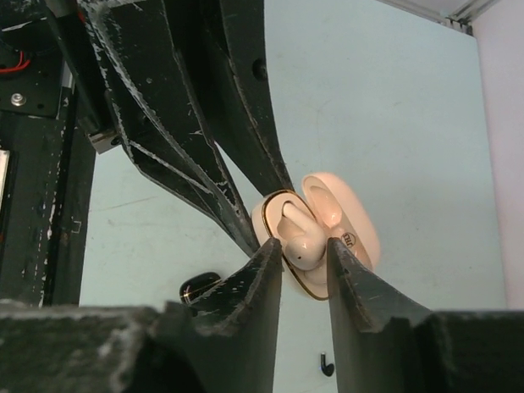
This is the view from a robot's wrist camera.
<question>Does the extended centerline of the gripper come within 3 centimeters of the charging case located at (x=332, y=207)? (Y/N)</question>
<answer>Y</answer>
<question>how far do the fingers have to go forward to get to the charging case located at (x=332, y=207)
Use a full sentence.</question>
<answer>The remaining forward travel before the fingers are even with the charging case located at (x=332, y=207) is 1.5 centimeters.</answer>
